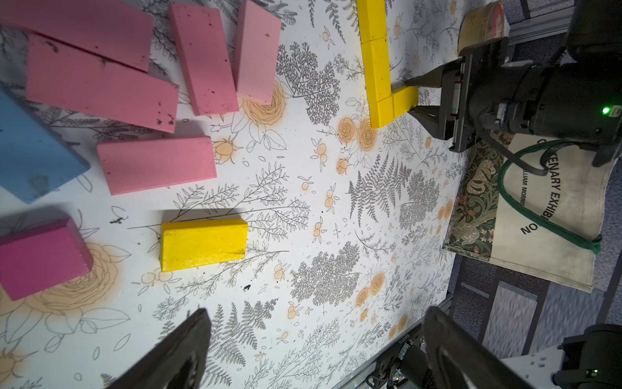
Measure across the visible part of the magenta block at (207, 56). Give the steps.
Actual size ≈ 3.1 cm
Edges: (180, 62), (227, 52)
Size in pixels = √((227 − 180)² + (62 − 52)²) = 48 px
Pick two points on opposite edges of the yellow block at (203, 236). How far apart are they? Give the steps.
Actual size ≈ 3.2 cm
Edges: (203, 221), (205, 264)
Size in pixels = √((205 − 203)² + (264 − 221)²) = 43 px
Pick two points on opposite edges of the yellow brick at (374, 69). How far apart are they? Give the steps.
Actual size ≈ 3.1 cm
Edges: (364, 71), (389, 68)
Size in pixels = √((389 − 364)² + (71 − 68)²) = 25 px
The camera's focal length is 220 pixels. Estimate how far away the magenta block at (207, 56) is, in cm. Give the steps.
Depth = focal length × actual size ÷ size in pixels = 220 × 3.1 ÷ 48 = 14.2 cm
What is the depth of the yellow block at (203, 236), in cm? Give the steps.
Depth = focal length × actual size ÷ size in pixels = 220 × 3.2 ÷ 43 = 16.4 cm
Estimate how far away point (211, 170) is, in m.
0.159
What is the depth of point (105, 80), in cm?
11.7
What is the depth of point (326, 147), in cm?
24.5
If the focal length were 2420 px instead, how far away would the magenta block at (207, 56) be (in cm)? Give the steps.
Depth = focal length × actual size ÷ size in pixels = 2420 × 3.1 ÷ 48 = 156.3 cm
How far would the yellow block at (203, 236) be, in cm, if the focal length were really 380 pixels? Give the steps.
Depth = focal length × actual size ÷ size in pixels = 380 × 3.2 ÷ 43 = 28.3 cm
